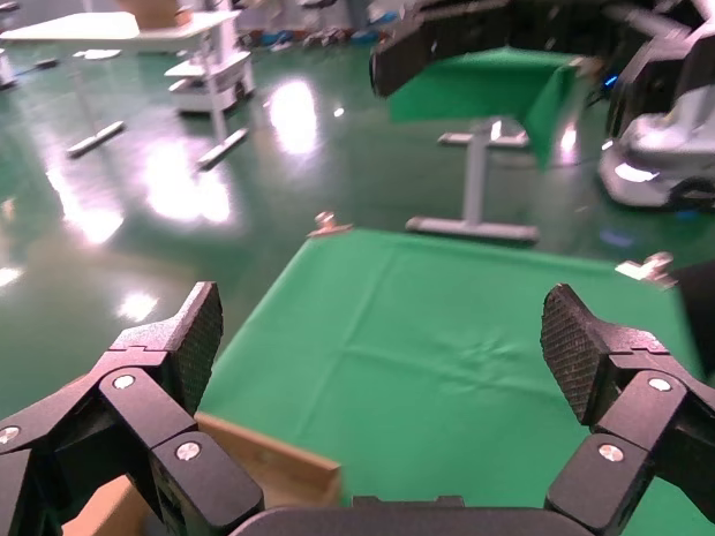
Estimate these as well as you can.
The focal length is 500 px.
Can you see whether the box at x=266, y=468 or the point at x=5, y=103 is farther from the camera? The point at x=5, y=103
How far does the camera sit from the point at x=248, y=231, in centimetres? About 201.3 centimetres
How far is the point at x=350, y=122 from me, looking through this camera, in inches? About 113.0 inches
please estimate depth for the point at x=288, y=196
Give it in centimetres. About 221.6 centimetres
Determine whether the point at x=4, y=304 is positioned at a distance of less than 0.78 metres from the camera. No
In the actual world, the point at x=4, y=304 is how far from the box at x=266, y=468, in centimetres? About 170.6 centimetres
